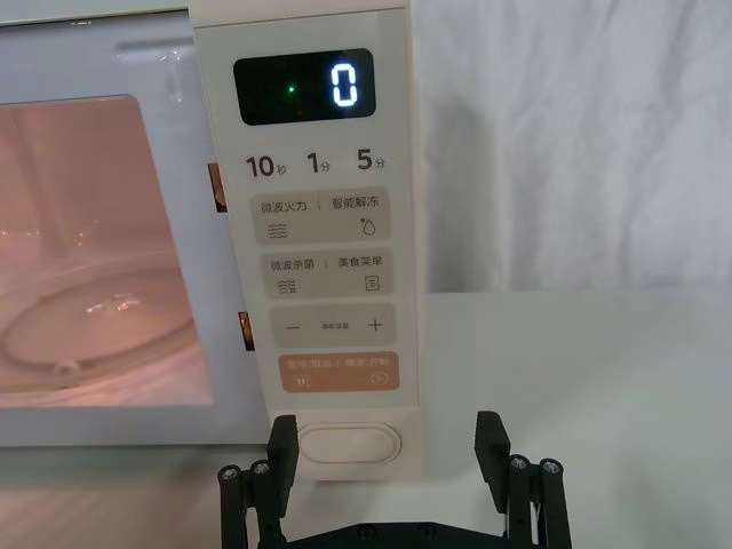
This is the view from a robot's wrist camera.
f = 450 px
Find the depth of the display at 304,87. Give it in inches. 6.6 in or so.
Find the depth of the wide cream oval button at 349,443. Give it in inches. 9.5 in or so.
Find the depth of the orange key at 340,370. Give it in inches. 8.7 in or so.
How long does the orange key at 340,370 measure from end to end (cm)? Maybe 5.8 cm.
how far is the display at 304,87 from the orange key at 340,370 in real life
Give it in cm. roughly 12.9 cm
